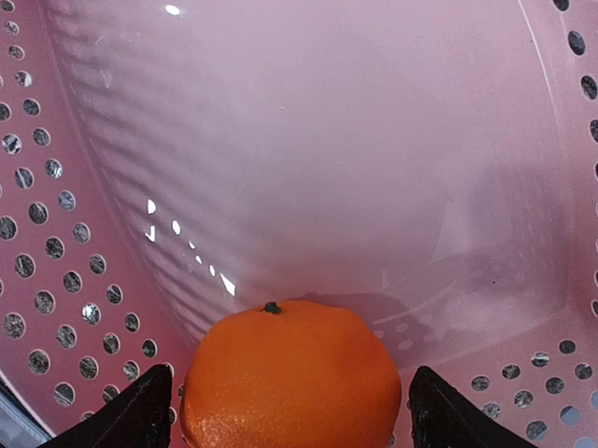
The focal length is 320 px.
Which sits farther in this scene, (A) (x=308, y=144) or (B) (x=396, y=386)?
(A) (x=308, y=144)

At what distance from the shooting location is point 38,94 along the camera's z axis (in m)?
0.100

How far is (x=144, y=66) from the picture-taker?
4.19 inches

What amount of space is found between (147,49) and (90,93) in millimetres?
36

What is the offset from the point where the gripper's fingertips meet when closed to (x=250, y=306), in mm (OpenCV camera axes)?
(-17, -17, 39)

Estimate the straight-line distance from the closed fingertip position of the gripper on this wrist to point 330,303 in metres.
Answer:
0.041

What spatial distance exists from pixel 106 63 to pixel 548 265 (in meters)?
0.205

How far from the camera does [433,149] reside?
99 millimetres

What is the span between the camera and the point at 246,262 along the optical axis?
12.6 centimetres

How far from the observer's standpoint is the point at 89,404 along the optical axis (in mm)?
89

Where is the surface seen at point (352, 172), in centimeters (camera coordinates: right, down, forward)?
(2.1, -1.8, 10.7)

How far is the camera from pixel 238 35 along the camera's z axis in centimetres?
9.7

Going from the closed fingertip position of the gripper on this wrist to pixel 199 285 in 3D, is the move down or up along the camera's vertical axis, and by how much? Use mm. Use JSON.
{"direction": "up", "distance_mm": 26}

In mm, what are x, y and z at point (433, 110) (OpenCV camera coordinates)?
(47, -38, 95)

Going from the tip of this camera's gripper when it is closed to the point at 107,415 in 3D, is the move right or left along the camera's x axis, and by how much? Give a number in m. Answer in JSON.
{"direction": "left", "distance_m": 0.045}

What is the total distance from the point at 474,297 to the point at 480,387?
0.137ft

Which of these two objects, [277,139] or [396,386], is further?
[277,139]

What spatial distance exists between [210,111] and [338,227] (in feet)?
0.205

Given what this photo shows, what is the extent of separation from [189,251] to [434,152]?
0.335 ft

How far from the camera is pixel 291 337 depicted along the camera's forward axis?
0.273 ft

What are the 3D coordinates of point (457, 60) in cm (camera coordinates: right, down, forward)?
(5.6, -5.5, 8.7)

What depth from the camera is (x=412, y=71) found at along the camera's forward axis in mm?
92

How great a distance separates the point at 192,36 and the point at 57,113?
0.230 ft

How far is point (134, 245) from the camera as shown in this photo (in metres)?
0.133

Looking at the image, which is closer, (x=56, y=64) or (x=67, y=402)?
(x=67, y=402)
